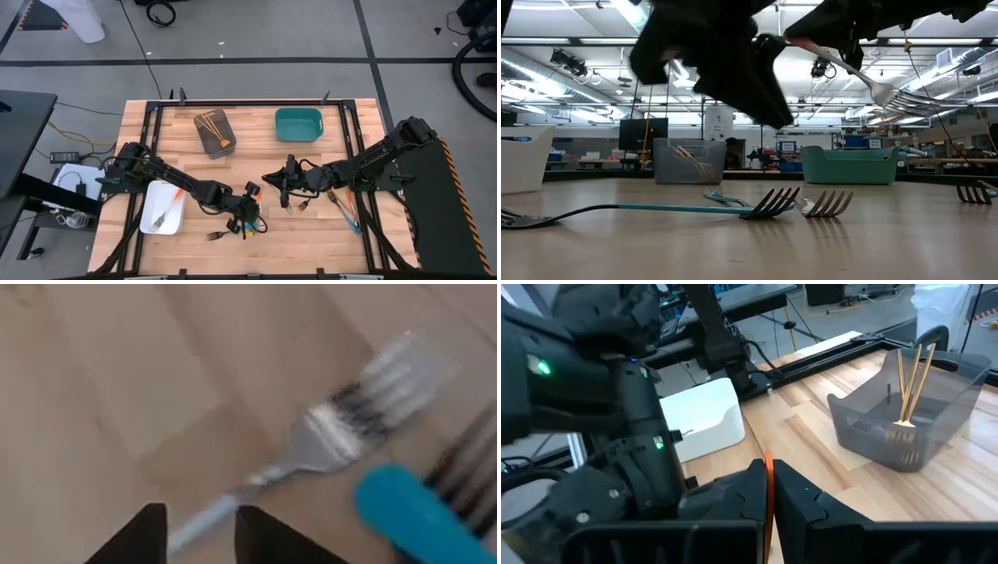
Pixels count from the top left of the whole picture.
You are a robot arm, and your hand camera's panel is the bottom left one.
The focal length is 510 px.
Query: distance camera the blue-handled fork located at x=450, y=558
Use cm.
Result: 15.9 centimetres
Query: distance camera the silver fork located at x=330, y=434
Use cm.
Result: 17.8 centimetres
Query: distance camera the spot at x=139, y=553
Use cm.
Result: 7.7 centimetres
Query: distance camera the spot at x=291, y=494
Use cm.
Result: 17.8 centimetres
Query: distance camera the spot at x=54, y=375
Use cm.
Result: 20.7 centimetres
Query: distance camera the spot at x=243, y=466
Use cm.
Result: 18.3 centimetres
